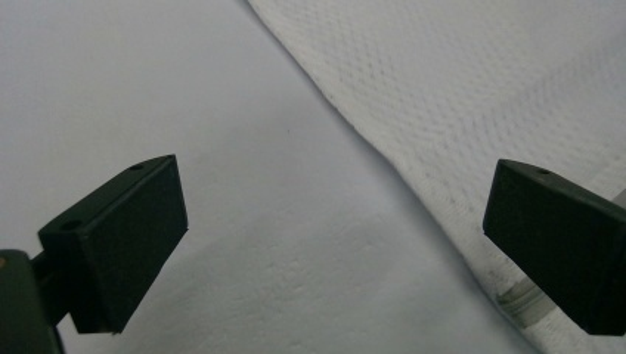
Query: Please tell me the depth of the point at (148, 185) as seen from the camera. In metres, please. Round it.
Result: 0.08
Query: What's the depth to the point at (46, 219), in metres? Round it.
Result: 0.12
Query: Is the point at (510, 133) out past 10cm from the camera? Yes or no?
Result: Yes
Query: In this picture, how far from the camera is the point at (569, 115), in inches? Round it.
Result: 6
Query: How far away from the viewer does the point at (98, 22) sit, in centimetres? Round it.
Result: 18
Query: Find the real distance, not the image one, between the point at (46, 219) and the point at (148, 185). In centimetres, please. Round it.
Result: 8
